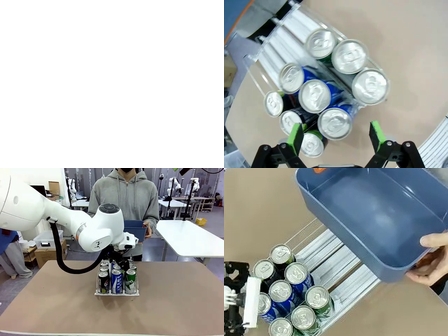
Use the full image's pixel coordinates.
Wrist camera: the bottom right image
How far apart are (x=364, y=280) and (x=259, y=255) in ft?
1.015

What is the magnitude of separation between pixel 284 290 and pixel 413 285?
339 mm

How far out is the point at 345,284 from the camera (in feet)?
2.531

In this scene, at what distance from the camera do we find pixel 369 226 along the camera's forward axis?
1.952 ft

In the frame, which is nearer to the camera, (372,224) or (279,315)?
(372,224)

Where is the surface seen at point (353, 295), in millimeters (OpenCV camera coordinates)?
(45, 110, 758)

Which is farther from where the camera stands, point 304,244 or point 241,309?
point 304,244

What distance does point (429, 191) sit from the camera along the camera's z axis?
0.563 metres

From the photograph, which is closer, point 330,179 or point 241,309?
point 241,309

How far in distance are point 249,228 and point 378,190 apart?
436mm

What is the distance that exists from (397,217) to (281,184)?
18.60 inches

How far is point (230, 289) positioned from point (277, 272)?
0.264 metres

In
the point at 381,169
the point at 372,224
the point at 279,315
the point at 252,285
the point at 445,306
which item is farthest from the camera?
the point at 445,306

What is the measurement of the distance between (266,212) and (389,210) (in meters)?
0.435

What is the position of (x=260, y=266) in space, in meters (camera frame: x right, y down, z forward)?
(-0.177, 0.034, 0.678)

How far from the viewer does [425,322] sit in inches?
28.27

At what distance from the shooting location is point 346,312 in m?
0.745

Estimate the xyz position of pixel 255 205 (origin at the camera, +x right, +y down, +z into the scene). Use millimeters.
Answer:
(-250, -148, 906)

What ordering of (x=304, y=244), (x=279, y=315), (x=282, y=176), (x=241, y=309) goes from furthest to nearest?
(x=282, y=176) > (x=304, y=244) > (x=279, y=315) > (x=241, y=309)

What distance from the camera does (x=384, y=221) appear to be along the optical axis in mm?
594

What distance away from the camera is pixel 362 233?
1.936 feet

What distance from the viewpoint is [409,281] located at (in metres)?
0.763

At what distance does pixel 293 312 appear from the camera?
0.610 m
